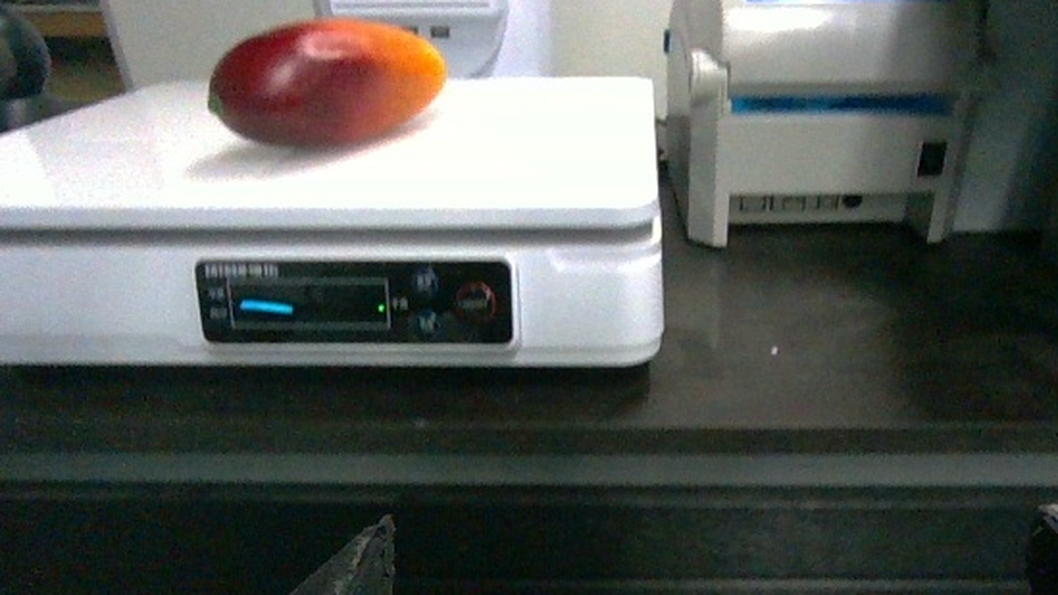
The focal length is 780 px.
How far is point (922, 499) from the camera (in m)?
0.347
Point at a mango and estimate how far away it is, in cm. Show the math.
Pixel: (327, 81)
Edge pixels: (210, 83), (445, 83)
Span in pixels = 445 - 210 = 235 px
True span ≈ 11.5 cm
Distance = focal length · true span / span in pixels = 780 · 11.5 / 235 = 38.2 cm
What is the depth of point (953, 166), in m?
0.473
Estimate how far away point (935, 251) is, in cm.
49.5
